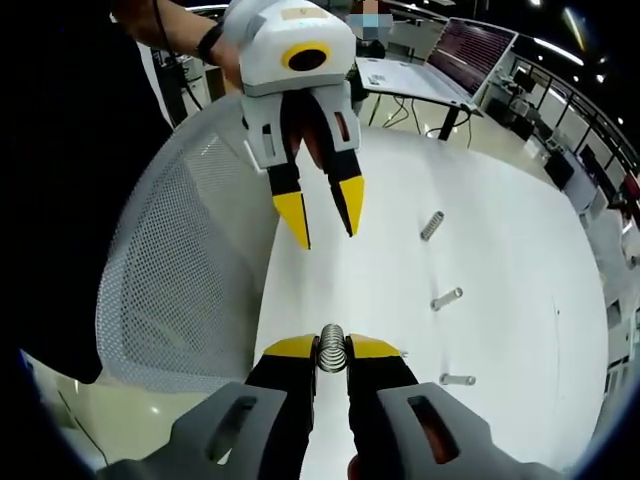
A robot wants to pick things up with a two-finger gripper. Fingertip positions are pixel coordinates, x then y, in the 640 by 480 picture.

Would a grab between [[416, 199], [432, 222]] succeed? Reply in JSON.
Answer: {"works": false, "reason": "finger_hits_object"}

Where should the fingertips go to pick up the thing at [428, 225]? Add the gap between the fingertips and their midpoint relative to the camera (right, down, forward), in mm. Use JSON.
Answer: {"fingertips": [[416, 219], [445, 235]], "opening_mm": 51, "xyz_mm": [150, -25, 281]}

